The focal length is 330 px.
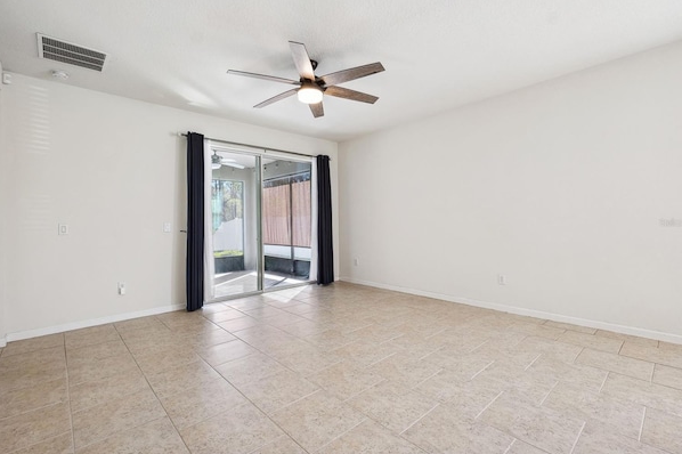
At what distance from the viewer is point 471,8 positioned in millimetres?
2501

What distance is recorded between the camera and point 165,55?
3068 mm

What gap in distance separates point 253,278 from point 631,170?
16.8ft

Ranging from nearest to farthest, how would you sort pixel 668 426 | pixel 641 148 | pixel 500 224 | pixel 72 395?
pixel 668 426
pixel 72 395
pixel 641 148
pixel 500 224

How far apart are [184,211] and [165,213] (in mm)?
239

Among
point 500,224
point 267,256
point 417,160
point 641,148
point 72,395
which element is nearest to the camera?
point 72,395

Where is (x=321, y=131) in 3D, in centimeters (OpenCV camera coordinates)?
(-36, -168, 576)

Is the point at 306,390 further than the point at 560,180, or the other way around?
the point at 560,180

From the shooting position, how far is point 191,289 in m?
4.43

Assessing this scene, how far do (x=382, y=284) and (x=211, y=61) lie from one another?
430cm

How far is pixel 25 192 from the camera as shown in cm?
344

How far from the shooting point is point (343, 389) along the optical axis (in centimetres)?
237

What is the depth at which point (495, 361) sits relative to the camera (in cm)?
283

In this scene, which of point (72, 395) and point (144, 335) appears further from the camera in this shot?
point (144, 335)

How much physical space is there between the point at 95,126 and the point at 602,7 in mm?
5143

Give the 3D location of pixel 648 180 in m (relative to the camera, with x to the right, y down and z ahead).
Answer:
(2.97, -0.45, 3.23)

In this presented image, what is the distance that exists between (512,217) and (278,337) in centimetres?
318

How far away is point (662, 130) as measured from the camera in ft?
10.3

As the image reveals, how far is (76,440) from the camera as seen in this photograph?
1.84m

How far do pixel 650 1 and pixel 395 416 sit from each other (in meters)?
3.51

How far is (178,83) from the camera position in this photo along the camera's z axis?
368cm

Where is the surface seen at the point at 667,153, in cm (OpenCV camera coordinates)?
(307, -69, 313)

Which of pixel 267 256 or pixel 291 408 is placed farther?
pixel 267 256
